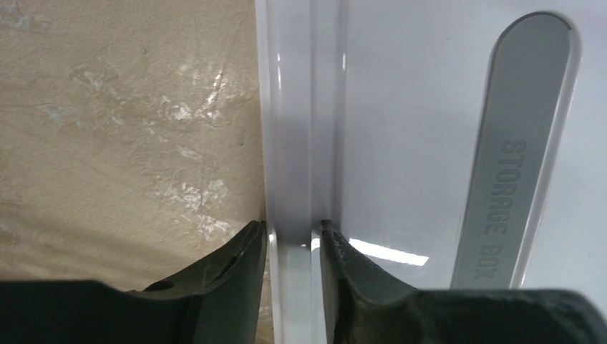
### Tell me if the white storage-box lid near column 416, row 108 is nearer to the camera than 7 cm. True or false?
False.

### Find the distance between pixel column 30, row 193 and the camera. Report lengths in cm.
~14.1 cm.

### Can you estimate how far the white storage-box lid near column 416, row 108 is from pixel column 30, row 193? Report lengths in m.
~0.178 m.

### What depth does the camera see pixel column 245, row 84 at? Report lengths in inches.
~5.1 in.

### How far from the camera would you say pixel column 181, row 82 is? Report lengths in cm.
~12.8 cm.

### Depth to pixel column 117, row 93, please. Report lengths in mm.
~127 mm.

